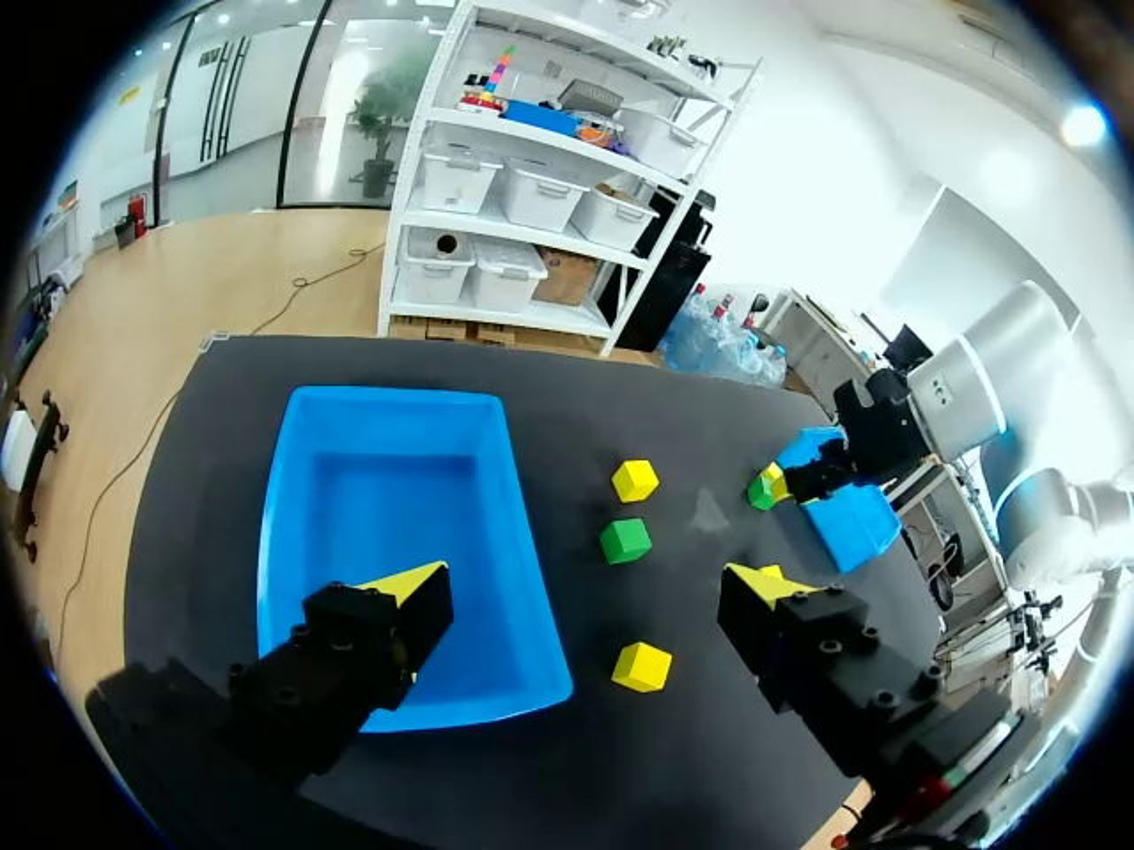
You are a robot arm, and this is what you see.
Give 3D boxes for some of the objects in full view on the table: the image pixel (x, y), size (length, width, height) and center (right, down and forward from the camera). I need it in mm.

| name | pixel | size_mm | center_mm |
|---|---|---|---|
| yellow cube | [640, 666] | [36, 31, 29] | [52, 186, 234] |
| green cube | [622, 540] | [32, 32, 30] | [49, 105, 312] |
| yellow cube | [635, 480] | [33, 31, 29] | [67, 59, 366] |

